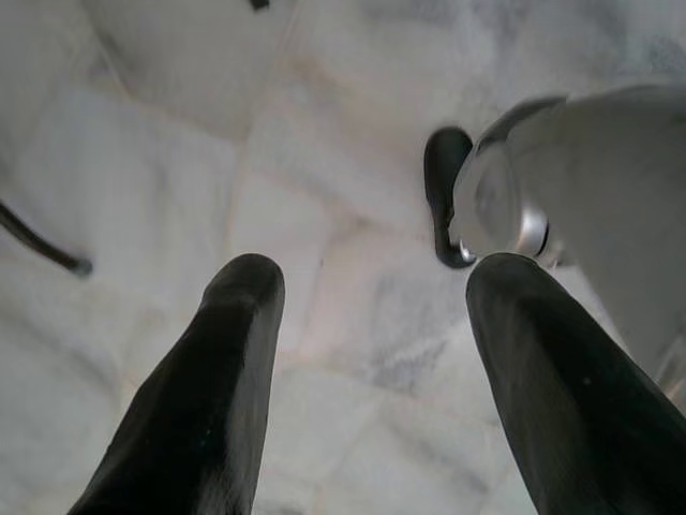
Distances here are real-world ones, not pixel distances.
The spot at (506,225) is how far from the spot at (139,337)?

Approximately 57.9 centimeters.

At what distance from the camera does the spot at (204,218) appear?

Approximately 59.2 centimeters.

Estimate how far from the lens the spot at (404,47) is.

Approximately 52.8 centimeters.

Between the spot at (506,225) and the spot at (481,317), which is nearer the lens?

The spot at (481,317).

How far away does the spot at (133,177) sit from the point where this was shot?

Approximately 57.9 centimeters.

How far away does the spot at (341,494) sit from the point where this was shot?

Approximately 71.8 centimeters.

